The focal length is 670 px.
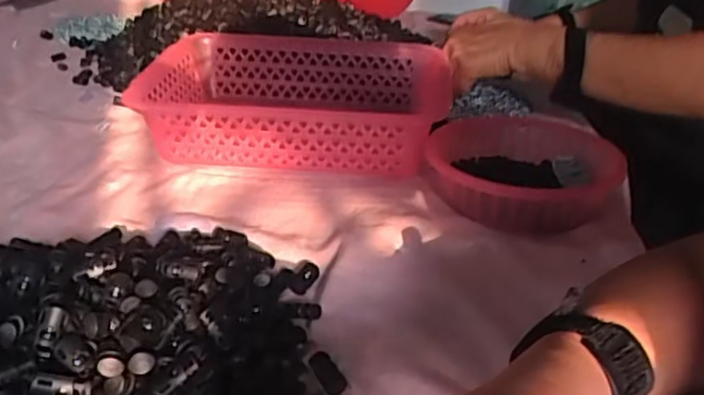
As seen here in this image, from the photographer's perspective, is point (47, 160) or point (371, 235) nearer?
point (371, 235)

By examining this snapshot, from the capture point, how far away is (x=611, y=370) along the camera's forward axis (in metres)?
0.29

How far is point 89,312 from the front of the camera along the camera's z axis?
0.35 metres

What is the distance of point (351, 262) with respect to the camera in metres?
0.49

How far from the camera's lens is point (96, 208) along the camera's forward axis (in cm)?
56.4

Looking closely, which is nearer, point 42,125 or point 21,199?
point 21,199

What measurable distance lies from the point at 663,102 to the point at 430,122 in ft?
0.93

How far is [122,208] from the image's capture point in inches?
22.37

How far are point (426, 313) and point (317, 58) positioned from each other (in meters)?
0.39

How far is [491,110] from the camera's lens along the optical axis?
2.563ft

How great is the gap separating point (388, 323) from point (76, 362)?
0.20 meters

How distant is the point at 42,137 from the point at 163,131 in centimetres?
15.9

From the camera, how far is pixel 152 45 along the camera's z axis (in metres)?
0.87

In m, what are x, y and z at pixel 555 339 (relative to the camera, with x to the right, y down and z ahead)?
(0.093, 0.065, 0.305)

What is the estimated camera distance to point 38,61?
92.6cm

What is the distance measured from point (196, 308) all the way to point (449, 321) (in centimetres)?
16.9

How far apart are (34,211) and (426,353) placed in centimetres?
34.7

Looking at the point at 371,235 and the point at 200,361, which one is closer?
the point at 200,361

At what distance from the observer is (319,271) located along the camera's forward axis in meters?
0.49

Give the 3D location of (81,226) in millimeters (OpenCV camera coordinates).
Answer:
(-218, 23, 539)

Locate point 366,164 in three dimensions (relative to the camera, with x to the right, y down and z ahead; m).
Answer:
(0.013, -0.031, 0.627)

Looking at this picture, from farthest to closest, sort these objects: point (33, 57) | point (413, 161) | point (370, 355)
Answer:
point (33, 57), point (413, 161), point (370, 355)

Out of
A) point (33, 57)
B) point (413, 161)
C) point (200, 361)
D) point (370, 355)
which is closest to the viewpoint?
point (200, 361)
